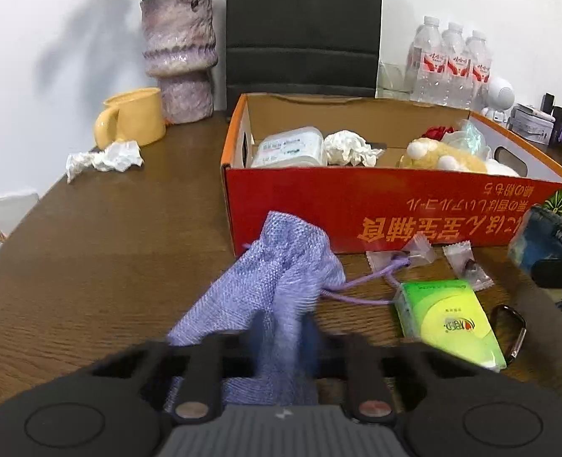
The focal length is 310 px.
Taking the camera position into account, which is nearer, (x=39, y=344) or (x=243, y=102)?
(x=39, y=344)

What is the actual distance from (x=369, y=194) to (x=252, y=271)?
8.7 cm

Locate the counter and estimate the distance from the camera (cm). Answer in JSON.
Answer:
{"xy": [89, 263], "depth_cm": 22.0}

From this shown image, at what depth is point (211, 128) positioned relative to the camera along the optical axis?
485mm

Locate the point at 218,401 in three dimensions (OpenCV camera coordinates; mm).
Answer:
(-14, 39, 62)

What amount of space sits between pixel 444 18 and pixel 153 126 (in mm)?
630

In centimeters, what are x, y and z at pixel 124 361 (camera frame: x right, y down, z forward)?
(-4.6, 3.8, 7.7)

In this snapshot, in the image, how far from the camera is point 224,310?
6.16 inches

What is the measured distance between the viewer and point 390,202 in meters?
0.20

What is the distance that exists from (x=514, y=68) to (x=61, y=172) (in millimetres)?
1186

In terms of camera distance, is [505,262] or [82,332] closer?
[82,332]

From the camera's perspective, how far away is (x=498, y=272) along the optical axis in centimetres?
20.5

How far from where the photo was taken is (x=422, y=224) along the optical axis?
0.689ft

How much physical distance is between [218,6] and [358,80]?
0.30 meters

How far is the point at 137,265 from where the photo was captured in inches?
8.60

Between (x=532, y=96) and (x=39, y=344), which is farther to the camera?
(x=532, y=96)

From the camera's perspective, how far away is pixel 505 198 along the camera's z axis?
0.20 meters

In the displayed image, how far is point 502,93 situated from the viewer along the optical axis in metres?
0.53
